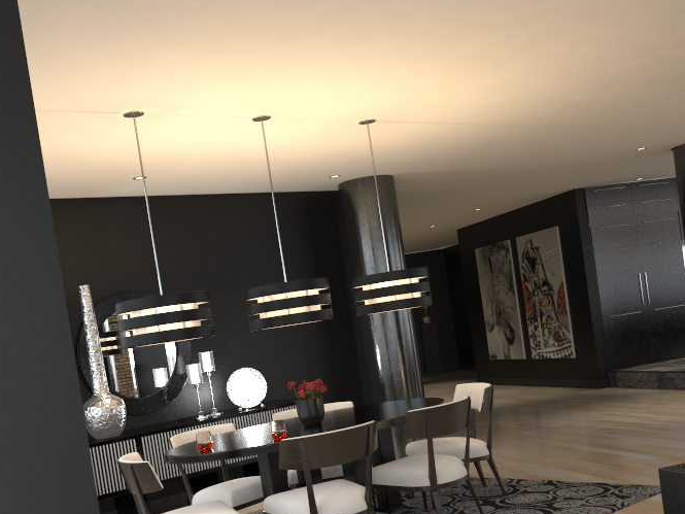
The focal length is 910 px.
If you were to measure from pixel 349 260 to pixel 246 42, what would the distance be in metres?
4.73

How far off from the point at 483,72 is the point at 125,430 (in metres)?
4.09

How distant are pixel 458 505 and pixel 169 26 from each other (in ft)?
12.4

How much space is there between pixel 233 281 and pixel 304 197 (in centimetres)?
124

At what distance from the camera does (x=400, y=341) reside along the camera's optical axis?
8750 mm

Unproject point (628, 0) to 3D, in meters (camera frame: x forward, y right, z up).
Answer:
(4.72, 1.40, 1.24)

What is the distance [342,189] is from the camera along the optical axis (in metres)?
8.98

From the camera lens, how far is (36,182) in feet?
6.38

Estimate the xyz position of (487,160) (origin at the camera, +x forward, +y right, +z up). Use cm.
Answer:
(901, 139, 91)

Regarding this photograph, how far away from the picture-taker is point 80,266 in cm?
749

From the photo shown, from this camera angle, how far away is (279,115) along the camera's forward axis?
19.4ft

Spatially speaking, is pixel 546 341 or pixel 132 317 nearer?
pixel 132 317

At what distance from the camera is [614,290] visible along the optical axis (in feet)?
41.4

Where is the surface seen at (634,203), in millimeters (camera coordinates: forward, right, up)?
(12859, 3995, 710)

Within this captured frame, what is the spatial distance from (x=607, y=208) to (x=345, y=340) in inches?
206

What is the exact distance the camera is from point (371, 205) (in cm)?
883

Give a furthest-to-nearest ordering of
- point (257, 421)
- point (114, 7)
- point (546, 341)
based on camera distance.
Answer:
point (546, 341) > point (257, 421) > point (114, 7)

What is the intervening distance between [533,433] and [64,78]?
6320 millimetres

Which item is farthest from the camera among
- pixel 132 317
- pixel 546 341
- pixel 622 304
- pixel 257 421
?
pixel 546 341

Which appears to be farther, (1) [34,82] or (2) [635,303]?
(2) [635,303]

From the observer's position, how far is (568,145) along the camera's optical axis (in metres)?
8.91

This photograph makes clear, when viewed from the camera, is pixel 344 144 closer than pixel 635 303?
Yes

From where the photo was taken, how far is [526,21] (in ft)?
15.7
